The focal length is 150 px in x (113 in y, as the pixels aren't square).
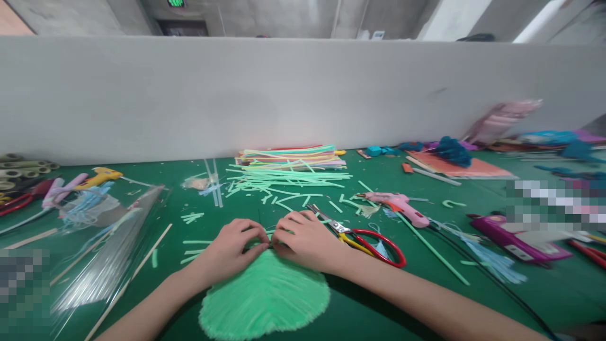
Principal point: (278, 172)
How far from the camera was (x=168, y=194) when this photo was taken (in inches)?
16.28

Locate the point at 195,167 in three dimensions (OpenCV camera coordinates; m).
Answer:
(-0.288, -0.023, 0.522)

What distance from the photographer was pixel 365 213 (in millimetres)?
347

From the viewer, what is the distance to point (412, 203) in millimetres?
376

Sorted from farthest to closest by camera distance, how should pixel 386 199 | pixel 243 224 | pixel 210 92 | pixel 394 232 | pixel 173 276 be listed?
1. pixel 210 92
2. pixel 386 199
3. pixel 394 232
4. pixel 243 224
5. pixel 173 276

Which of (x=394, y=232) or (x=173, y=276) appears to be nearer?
(x=173, y=276)

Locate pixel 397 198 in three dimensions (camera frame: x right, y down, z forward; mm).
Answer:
(283, 82, 362)

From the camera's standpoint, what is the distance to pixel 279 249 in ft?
0.859

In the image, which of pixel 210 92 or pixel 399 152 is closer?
pixel 210 92

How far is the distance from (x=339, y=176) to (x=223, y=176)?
1.178ft

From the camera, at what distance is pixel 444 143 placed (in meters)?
0.551

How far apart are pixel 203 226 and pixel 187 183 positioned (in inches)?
7.14

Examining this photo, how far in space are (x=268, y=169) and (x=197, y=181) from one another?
0.212 m

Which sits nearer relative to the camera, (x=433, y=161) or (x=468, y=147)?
(x=433, y=161)

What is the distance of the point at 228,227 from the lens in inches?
11.02

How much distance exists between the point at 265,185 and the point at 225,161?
239mm

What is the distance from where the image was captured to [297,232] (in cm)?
23.6

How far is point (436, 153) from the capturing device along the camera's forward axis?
593 millimetres

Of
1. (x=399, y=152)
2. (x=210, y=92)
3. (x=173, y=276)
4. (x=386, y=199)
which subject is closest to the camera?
(x=173, y=276)

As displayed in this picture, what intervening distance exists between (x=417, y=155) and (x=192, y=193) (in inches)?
31.84

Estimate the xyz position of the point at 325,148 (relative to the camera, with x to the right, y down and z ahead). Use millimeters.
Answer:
(149, -103, 488)

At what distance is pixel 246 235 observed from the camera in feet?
0.815

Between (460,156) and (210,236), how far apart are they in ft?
2.712
